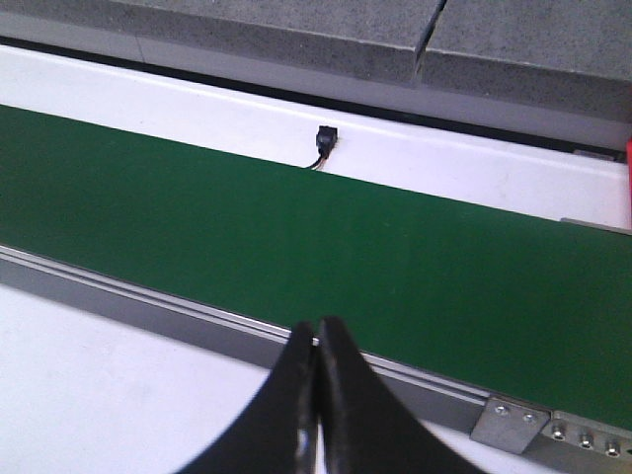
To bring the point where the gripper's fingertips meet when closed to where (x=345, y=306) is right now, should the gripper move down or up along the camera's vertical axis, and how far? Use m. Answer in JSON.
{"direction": "down", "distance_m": 0.022}

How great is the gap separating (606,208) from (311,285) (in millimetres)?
309

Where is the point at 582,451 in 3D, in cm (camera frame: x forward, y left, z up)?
(28.4, -15.6, -13.1)

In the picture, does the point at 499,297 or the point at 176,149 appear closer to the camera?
the point at 499,297

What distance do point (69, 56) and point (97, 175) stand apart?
14.25 inches

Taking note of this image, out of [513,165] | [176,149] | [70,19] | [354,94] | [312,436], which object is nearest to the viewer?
[312,436]

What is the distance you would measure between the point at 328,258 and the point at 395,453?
286mm

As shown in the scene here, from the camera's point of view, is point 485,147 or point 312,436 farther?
point 485,147

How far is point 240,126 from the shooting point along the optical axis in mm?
571

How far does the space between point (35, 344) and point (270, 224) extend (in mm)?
214

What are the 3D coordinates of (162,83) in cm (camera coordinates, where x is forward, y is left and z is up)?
(63.5, 19.6, 18.4)

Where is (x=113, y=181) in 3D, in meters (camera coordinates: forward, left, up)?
(0.416, 0.170, 0.038)

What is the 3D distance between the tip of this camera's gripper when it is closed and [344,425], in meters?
0.04

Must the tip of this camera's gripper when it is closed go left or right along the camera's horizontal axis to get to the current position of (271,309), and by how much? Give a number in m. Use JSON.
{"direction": "left", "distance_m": 0.031}

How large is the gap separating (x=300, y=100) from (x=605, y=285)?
1.295ft

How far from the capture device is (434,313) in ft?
1.04

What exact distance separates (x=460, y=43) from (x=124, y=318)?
15.72 inches

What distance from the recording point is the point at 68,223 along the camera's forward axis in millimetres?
386

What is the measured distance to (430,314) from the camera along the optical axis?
31.6 cm

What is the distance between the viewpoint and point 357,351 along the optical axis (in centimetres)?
9.3

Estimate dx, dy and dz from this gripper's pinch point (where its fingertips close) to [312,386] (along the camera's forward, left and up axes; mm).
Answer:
(-31, 3, 4)

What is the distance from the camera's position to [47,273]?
368 mm

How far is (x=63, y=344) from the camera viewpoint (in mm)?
393

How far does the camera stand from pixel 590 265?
1.104 feet

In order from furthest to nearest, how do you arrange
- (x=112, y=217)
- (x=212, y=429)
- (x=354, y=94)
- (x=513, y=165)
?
(x=354, y=94) → (x=513, y=165) → (x=112, y=217) → (x=212, y=429)

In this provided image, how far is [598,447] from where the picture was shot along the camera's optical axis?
275 millimetres

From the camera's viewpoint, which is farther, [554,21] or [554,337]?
[554,21]
